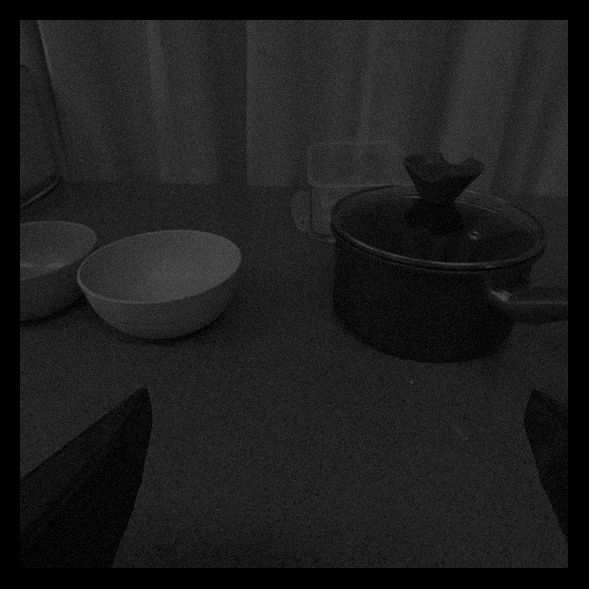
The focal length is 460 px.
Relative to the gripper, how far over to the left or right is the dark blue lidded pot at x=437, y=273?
It's 89 millimeters to the right.
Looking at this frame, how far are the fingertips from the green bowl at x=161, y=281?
roughly 363 millimeters
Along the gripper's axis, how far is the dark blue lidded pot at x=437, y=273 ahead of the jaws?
Still 199 millimeters.
